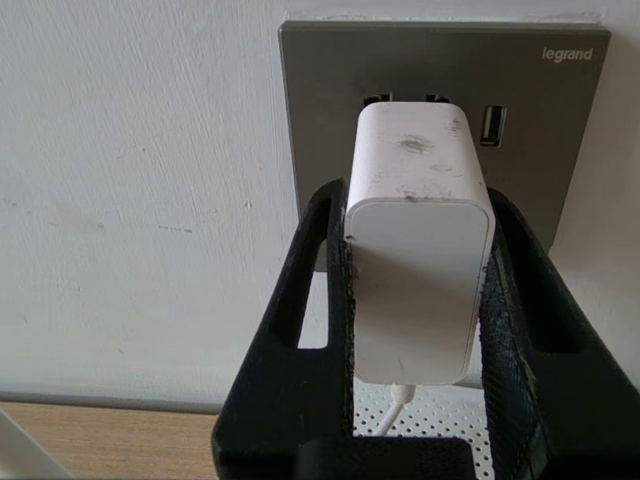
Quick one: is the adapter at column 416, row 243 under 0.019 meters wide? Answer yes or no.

no

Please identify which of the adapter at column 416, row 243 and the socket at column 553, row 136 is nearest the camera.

the adapter

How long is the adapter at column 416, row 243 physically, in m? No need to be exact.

0.07 meters

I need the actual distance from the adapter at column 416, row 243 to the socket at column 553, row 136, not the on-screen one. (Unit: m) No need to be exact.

0.06 meters

